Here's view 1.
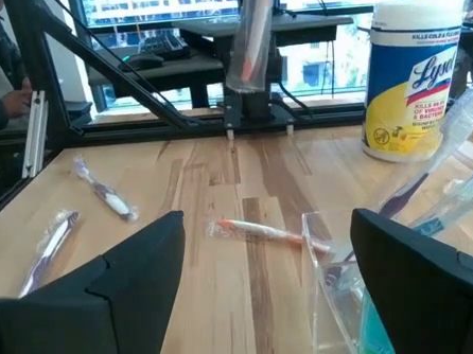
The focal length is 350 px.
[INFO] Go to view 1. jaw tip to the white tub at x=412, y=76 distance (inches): 16
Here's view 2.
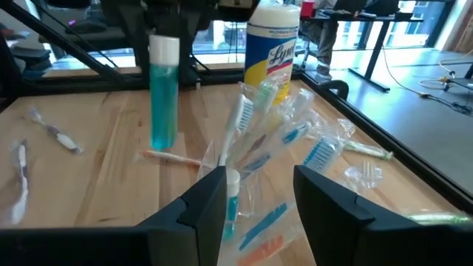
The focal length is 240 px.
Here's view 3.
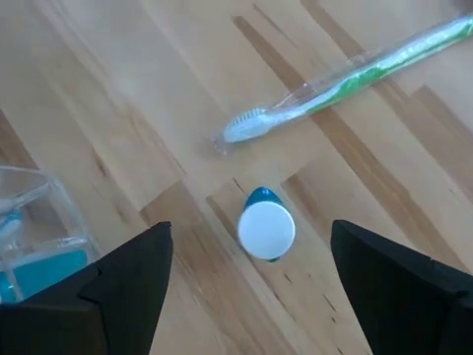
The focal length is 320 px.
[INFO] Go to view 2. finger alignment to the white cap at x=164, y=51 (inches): left by 3 / up by 2
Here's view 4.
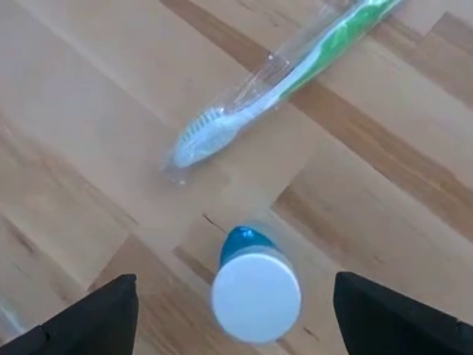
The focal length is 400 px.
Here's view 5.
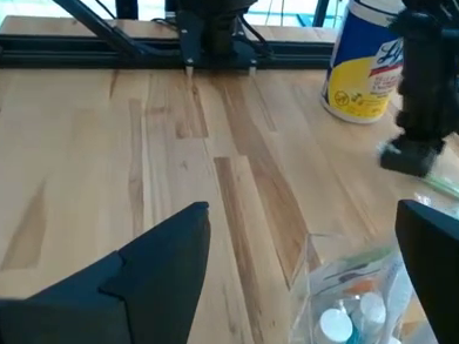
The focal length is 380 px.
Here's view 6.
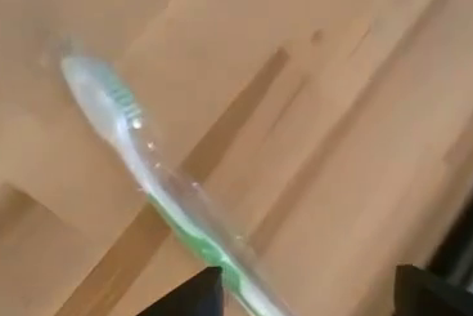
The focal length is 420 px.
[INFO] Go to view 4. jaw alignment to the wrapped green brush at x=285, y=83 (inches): right by 1 / up by 2
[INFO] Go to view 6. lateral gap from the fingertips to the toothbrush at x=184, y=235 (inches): left by 2
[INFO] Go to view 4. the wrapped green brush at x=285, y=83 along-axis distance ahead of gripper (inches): 3
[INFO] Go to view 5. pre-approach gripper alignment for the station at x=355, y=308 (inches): right by 2 / down by 6
